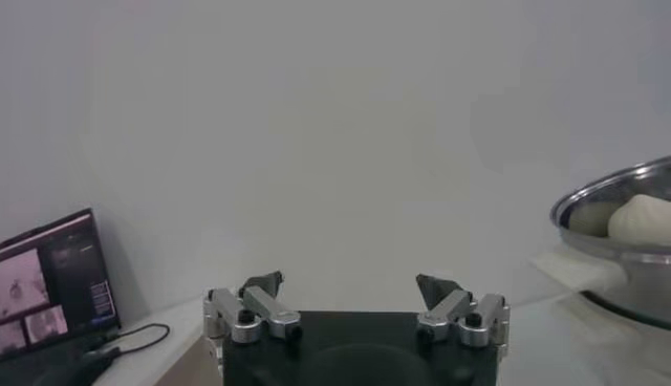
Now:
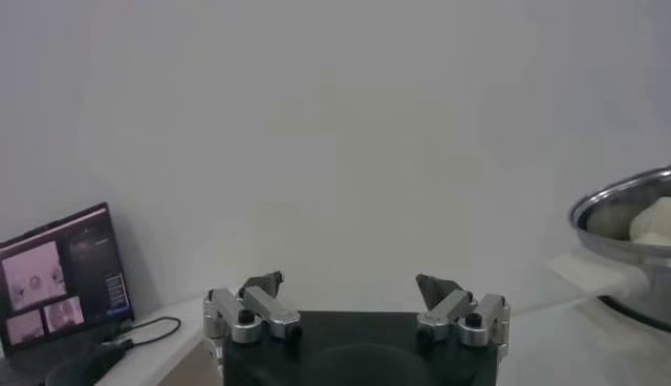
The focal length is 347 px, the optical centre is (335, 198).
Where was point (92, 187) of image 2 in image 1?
[75, 193]
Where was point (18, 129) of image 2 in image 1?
out of view
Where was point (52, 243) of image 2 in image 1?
[34, 251]
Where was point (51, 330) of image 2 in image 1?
[34, 341]
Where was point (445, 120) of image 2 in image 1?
[430, 122]
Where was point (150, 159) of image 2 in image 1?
[135, 164]
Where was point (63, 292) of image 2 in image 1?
[45, 301]
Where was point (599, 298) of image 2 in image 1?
[581, 293]
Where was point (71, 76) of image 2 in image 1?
[52, 79]
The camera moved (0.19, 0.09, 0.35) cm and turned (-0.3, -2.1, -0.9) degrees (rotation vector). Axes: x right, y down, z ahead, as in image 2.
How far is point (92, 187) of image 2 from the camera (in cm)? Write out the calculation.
Match in image 1: (75, 193)
Lens distortion: small
With the camera's turn undone = (75, 193) rotated by (0.3, 2.1, 0.9) degrees = (94, 187)
Shift in x = 94 − 92 = 2 px, too small to triangulate
Estimated depth ≈ 78.4 cm
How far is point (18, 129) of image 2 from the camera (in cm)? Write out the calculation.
Match in image 1: out of view, so can't triangulate
Estimated depth ≈ 80.1 cm
